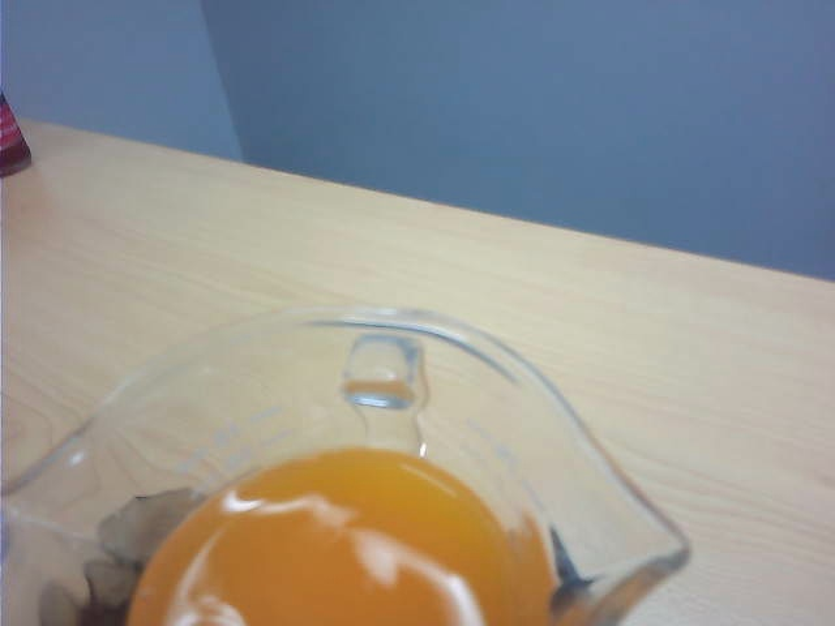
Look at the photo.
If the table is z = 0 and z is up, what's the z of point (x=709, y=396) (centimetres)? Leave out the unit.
0.0
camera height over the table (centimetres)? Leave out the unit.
25.7
